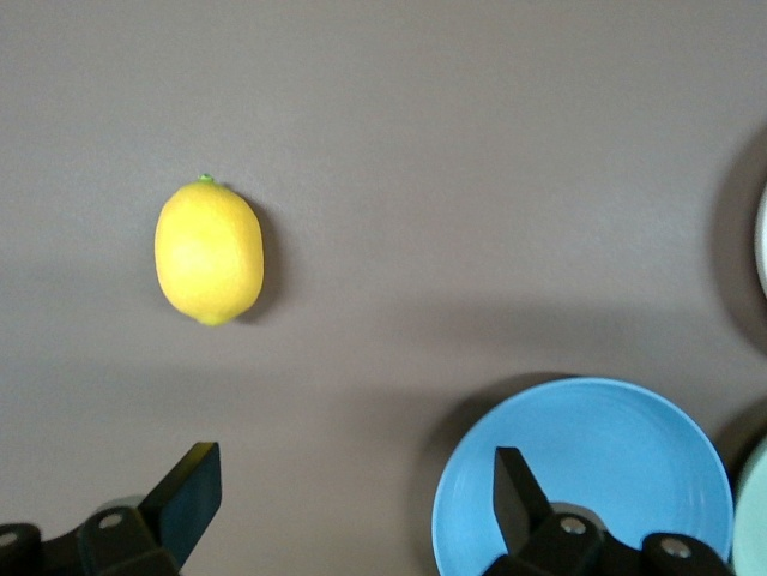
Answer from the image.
The distance from the gripper fingertips to the lemon at (209, 251) is what? roughly 0.153m
Fingertips to the blue plate at (598, 456): how far? My estimate: 0.224m.
